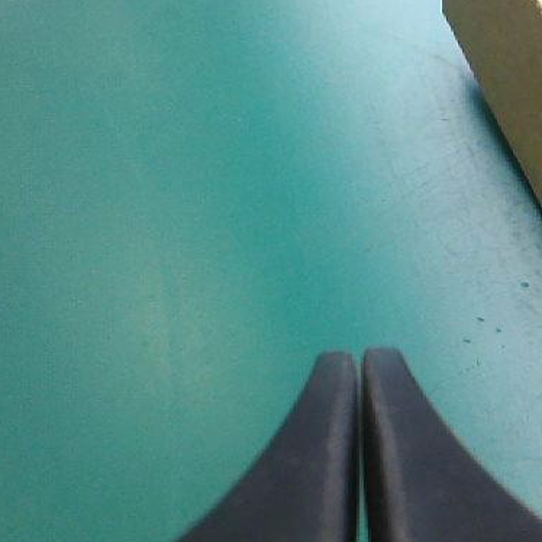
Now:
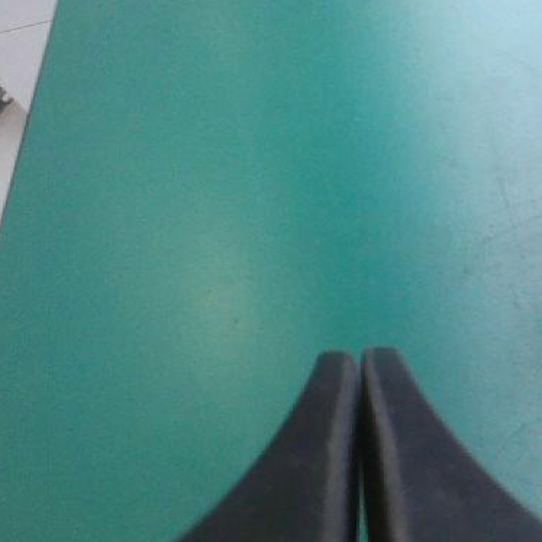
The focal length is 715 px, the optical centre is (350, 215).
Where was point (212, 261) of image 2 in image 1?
[115, 282]
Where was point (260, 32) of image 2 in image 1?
[132, 44]
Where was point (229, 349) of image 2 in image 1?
[145, 367]
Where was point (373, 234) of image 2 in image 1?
[271, 227]
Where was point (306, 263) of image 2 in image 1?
[210, 267]
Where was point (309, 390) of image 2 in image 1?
on the gripper
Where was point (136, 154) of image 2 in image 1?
[23, 188]
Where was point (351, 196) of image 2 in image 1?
[245, 193]
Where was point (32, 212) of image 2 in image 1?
out of view
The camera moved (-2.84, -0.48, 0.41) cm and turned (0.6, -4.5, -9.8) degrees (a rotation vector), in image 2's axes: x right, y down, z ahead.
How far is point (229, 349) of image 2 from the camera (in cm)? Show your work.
Same point in image 1: (145, 367)
Lens distortion: small
With the camera's turn undone = (145, 367) rotated by (-0.6, 4.5, 9.8) degrees = (181, 340)
Shift in x = 181 - 229 = -48 px
Pixels from centre = 181 - 350 = -169 px
Depth = (focal length * move right - pixels from centre * move ahead) / shift = (715 * (-2.84) - (-169) * 0.41) / (-48) = (-2030.6 - (-69.29)) / (-48) = -1961.31 / (-48) = 40.9 cm
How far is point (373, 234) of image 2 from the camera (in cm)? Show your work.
Same point in image 1: (271, 227)
Lens distortion: small
With the camera's turn undone = (271, 227) rotated by (-0.6, 4.5, 9.8) degrees = (326, 226)
Shift in x = 326 - 373 = -47 px
Pixels from centre = 326 - 350 = -24 px
Depth = (focal length * move right - pixels from centre * move ahead) / shift = (715 * (-2.84) - (-24) * 0.41) / (-47) = (-2030.6 - (-9.84)) / (-47) = -2020.76 / (-47) = 43.0 cm
